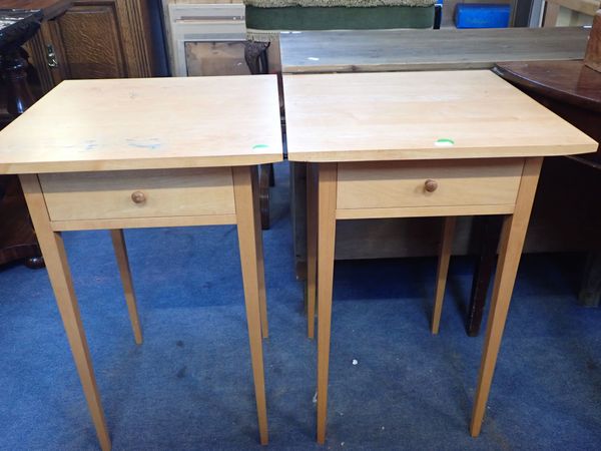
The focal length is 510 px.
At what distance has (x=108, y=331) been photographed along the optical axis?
4.77ft

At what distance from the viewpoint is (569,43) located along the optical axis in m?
1.41

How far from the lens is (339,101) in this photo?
38.9 inches

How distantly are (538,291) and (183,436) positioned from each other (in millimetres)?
1145

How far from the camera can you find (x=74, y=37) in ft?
8.18

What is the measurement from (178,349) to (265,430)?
0.40m

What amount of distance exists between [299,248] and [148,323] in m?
0.50

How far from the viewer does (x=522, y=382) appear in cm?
128

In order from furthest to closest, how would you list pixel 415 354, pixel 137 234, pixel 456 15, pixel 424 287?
pixel 456 15, pixel 137 234, pixel 424 287, pixel 415 354

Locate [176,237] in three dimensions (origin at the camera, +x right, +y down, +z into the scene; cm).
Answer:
(-47, 4, 193)

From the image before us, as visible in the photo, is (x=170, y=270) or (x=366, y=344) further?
(x=170, y=270)

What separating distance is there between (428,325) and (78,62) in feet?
7.00

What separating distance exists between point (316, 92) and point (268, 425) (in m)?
0.76

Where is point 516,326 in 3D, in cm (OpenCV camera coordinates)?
(62, 29, 146)

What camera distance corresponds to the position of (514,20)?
290 centimetres

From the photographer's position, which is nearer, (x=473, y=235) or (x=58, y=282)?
(x=58, y=282)

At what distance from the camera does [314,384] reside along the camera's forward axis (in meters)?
1.28

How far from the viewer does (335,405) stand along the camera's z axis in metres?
1.22

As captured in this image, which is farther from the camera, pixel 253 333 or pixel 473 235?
pixel 473 235

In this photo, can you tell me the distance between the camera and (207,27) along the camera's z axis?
9.55 feet

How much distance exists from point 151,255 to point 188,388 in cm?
67

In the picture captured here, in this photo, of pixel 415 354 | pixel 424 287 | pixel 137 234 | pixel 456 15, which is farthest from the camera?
pixel 456 15

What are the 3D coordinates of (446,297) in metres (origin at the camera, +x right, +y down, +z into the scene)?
(0.46, 0.22, 1.59)
